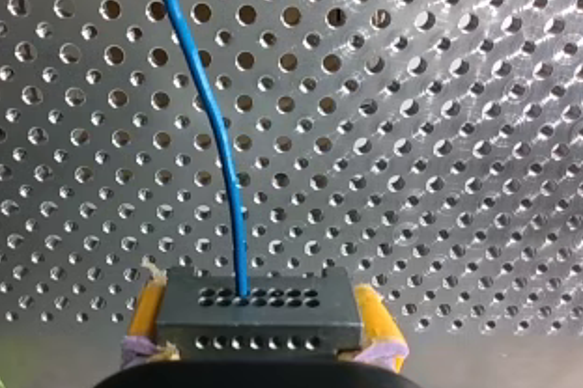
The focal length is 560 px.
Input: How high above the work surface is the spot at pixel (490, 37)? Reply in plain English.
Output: Its height is 0 mm.
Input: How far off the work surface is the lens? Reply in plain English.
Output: It's 265 mm up.
